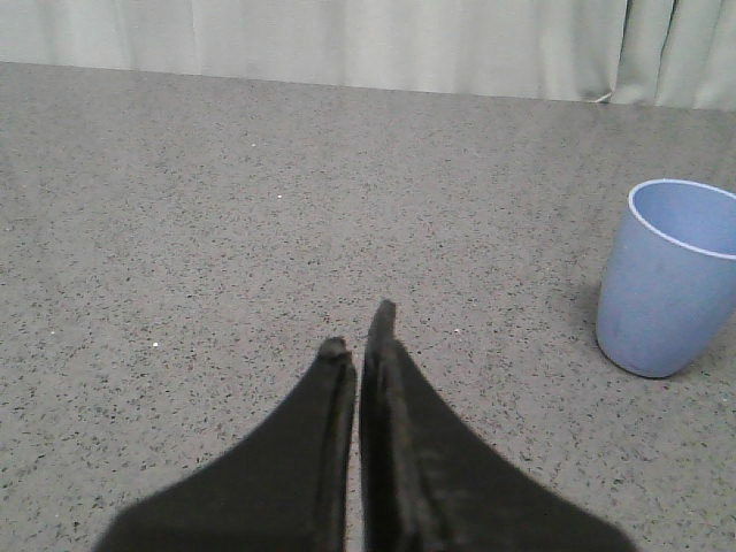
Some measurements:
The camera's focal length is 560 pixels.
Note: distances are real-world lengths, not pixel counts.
Let me check the distance from pixel (x=512, y=250) to pixel (x=67, y=510). Roughly is fine. 34 cm
Let me know whether pixel (x=67, y=510) is farther from the camera than 12 cm. yes
From where this photo was taken, how far away is pixel (x=267, y=238)? Roughly is fine. 45 cm
is pixel (x=512, y=250) behind pixel (x=245, y=67) depth-wise no
Tell which is farther away: pixel (x=259, y=250) or pixel (x=129, y=308). pixel (x=259, y=250)
is the camera less than 100 cm away from pixel (x=16, y=27) yes
